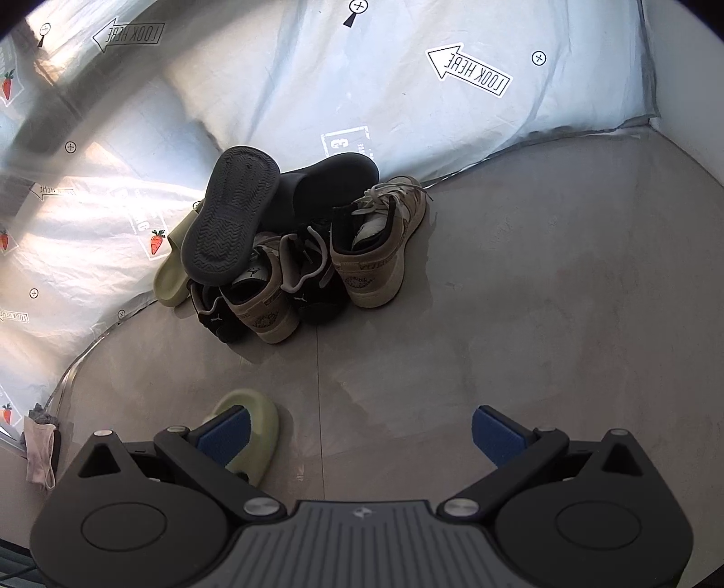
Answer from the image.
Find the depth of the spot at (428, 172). Roughly 549 mm.
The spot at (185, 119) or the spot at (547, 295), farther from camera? The spot at (185, 119) is the more distant one.
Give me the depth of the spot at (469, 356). It's 350 mm away.
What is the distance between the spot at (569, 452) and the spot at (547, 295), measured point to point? It comes to 325 mm.
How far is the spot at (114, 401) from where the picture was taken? I'd say 589 mm.
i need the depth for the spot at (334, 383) The spot at (334, 383) sits about 398 mm away.
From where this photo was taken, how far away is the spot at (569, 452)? Roughly 77 mm.
